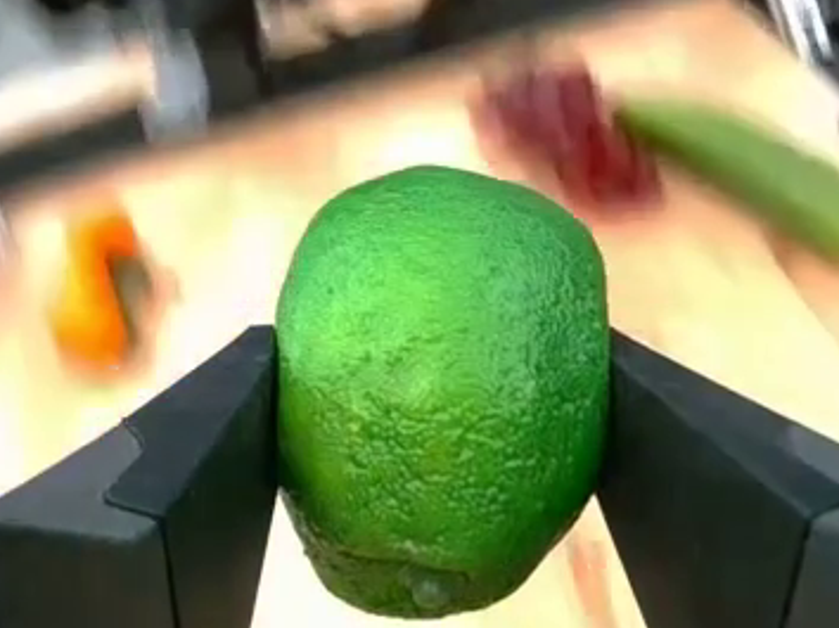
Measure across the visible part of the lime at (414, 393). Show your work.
Real span ≈ 3.9 cm
Edge pixels: (278, 393), (610, 393)
Span in pixels = 610 - 278 = 332 px
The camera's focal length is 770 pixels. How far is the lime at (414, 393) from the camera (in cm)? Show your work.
Distance = focal length · real span / span in pixels = 770 · 3.9 / 332 = 9.0 cm
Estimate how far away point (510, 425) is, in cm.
8.2
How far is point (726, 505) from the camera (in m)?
0.068
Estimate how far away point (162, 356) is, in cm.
44.6
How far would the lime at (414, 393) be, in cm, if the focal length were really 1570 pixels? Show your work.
Distance = focal length · real span / span in pixels = 1570 · 3.9 / 332 = 18.4 cm
